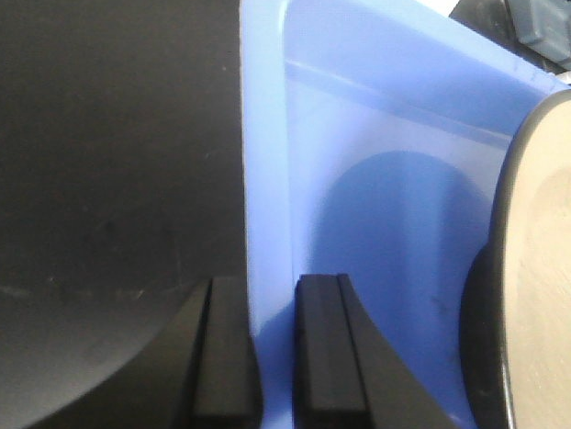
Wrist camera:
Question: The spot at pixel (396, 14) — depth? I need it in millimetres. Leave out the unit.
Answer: 164

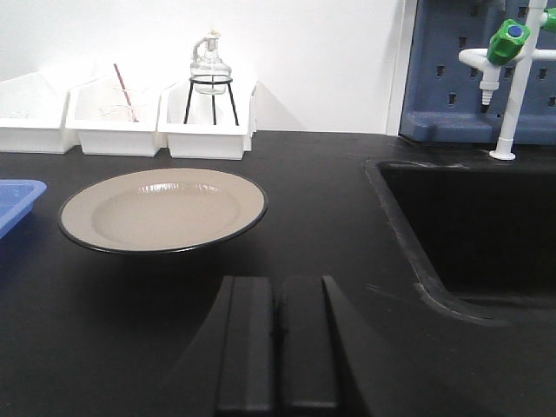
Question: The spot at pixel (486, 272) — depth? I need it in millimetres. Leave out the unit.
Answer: 838

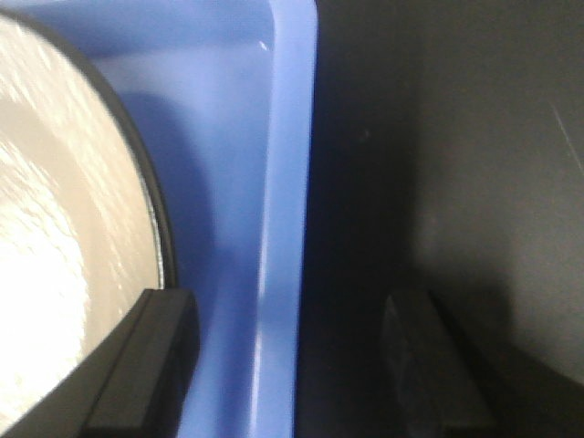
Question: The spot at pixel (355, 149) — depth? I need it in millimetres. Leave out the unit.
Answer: 159

